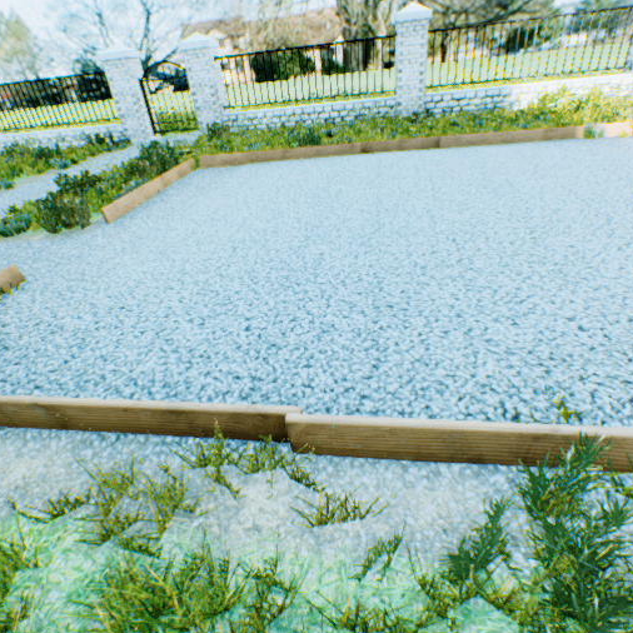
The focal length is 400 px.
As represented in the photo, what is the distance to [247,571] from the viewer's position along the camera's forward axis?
1.49 meters

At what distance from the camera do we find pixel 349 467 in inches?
73.4

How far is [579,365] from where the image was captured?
2108mm

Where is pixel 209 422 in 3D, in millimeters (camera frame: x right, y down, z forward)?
(-525, 517, 1939)

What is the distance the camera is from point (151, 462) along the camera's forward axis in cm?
199

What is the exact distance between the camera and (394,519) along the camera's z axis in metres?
1.67

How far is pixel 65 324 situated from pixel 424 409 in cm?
261

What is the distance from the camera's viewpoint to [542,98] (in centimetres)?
866

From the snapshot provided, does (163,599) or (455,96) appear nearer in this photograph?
(163,599)

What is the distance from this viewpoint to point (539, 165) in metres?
5.30

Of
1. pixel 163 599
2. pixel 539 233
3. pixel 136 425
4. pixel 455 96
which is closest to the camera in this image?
pixel 163 599

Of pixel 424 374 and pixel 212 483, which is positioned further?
pixel 424 374

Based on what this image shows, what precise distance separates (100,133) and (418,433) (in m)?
14.0

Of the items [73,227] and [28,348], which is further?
[73,227]

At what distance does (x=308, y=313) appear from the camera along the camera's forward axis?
2738 millimetres

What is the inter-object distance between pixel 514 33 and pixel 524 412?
66.9 meters

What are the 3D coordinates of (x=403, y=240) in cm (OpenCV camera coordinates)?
(78, -68, 363)

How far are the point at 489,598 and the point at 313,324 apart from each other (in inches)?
65.2

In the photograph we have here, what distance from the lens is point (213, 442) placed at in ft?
6.61

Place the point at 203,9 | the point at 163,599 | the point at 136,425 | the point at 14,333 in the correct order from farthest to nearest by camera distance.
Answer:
the point at 203,9 → the point at 14,333 → the point at 136,425 → the point at 163,599

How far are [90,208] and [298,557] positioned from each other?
20.6 feet

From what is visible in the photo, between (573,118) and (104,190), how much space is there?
8522mm

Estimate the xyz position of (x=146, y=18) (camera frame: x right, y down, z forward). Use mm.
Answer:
(-22676, -39737, 53018)
